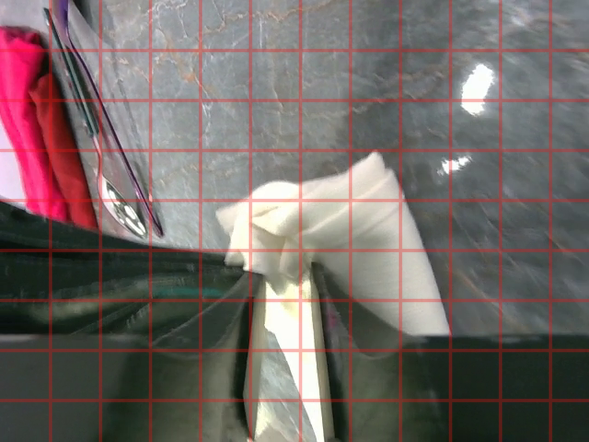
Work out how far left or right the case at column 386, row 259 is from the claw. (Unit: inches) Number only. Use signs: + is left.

-1.3

